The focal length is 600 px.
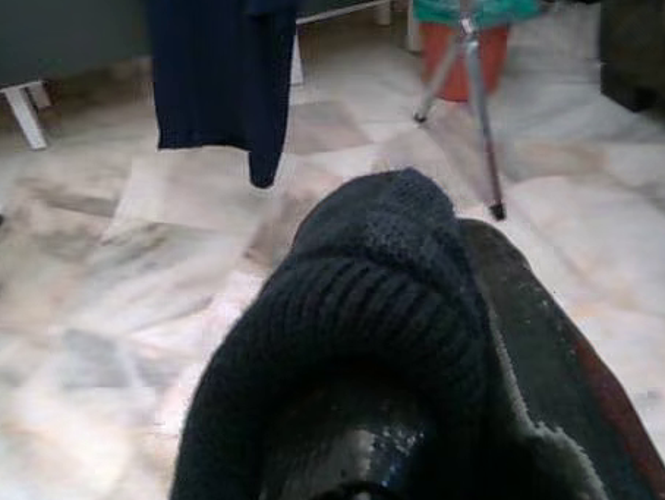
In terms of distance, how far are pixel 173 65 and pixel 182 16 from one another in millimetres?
87

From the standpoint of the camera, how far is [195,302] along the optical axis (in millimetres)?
1106

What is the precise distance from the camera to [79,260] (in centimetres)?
123.1

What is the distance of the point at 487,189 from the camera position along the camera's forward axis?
127.1 centimetres

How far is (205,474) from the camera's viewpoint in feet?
0.219

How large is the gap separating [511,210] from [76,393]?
899 mm

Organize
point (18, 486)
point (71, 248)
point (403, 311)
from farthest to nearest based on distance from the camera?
point (71, 248)
point (18, 486)
point (403, 311)

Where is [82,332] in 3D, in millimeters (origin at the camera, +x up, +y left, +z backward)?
(-153, 466, -1080)

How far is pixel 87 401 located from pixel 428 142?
0.935 metres

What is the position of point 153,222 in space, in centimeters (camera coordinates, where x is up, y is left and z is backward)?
(6.2, 40.1, -130.3)

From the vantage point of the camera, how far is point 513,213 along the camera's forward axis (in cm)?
121.3

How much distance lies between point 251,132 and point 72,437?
59.1cm

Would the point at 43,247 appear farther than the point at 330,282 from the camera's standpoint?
Yes

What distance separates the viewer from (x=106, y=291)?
1152 millimetres

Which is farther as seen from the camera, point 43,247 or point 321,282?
point 43,247

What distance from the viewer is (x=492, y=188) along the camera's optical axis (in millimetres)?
1193

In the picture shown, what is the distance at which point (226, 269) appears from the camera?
1.168 meters

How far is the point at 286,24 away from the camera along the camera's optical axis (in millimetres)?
928

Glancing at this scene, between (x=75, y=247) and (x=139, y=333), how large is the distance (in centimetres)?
33.0

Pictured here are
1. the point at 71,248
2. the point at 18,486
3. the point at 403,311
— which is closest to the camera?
the point at 403,311

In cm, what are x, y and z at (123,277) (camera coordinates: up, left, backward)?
(-5.6, 42.2, -117.6)

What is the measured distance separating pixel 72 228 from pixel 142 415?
1.869 ft
